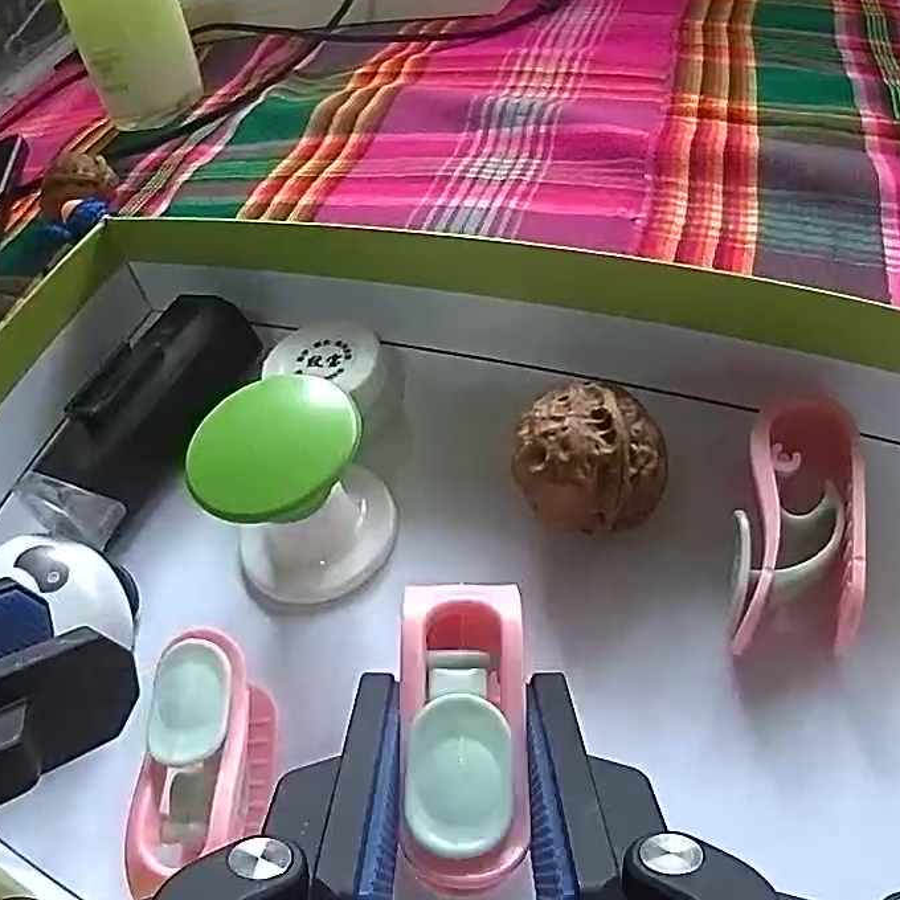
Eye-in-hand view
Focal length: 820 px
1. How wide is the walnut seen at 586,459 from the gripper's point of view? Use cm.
2.8 centimeters, roughly.
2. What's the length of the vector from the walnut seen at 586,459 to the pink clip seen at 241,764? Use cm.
approx 7.7 centimeters
